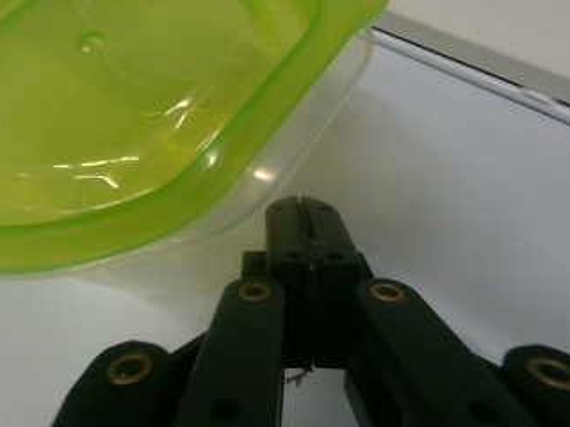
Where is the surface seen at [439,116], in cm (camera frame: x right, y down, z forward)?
(5.6, -3.5, 14.4)

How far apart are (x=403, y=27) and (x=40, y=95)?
5.74 inches

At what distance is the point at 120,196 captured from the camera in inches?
4.42

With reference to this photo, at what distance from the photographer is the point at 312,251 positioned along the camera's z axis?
0.262 feet

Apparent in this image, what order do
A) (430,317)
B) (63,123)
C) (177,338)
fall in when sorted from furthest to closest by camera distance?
(63,123) → (177,338) → (430,317)

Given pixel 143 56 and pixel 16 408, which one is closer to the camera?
pixel 16 408

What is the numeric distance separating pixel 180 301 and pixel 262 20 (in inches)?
5.13

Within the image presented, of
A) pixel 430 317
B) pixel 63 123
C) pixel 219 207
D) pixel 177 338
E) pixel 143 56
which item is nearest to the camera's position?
pixel 430 317

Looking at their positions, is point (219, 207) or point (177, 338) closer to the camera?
point (177, 338)

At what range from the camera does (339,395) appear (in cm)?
10.2

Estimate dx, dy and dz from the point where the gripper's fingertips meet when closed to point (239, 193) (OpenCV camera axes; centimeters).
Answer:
(-1.5, -1.2, 0.1)

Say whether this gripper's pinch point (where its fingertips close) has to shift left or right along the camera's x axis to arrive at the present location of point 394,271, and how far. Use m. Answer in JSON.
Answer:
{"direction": "right", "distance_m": 0.031}

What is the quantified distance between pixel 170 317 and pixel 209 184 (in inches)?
1.58

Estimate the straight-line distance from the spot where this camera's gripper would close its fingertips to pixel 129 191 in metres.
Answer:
0.050

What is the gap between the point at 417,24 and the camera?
0.148m

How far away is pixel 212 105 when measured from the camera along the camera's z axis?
0.446 ft

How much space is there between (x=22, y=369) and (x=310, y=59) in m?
0.137

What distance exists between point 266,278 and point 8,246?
77 mm

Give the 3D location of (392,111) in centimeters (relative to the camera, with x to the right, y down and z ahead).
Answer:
(4.0, -3.8, 14.6)

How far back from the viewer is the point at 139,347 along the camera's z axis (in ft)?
0.201

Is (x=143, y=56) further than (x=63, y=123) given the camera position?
Yes

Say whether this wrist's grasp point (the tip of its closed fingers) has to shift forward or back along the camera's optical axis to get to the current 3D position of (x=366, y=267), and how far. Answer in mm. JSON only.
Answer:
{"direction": "back", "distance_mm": 31}

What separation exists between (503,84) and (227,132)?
10.2cm

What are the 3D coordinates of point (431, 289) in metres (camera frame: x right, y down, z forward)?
(0.043, 0.022, 0.116)

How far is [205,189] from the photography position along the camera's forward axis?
113mm

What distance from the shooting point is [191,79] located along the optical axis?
5.80 inches

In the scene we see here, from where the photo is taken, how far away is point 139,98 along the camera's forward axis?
142 millimetres
